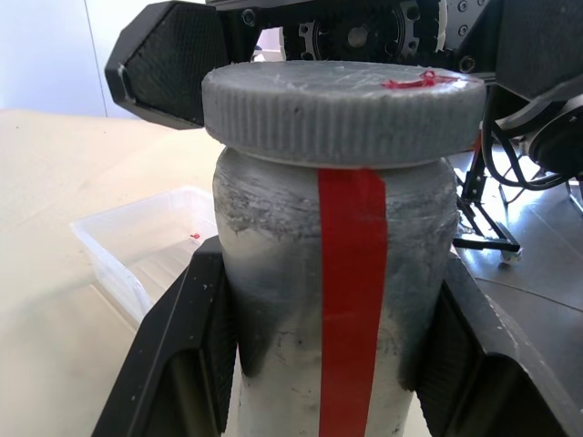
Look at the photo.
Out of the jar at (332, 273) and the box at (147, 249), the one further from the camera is the box.
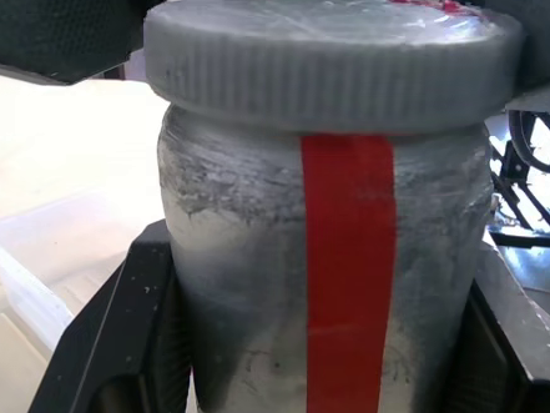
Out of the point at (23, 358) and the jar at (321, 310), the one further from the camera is the point at (23, 358).
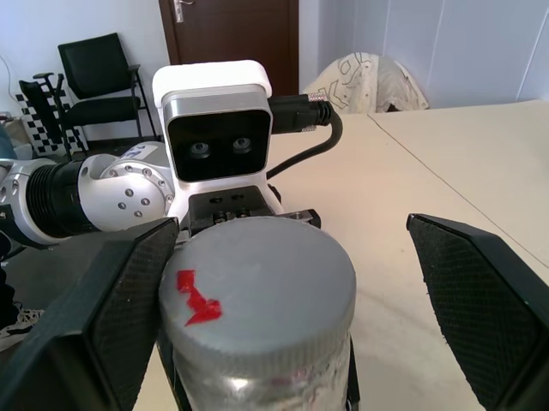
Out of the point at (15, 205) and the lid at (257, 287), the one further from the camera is the point at (15, 205).
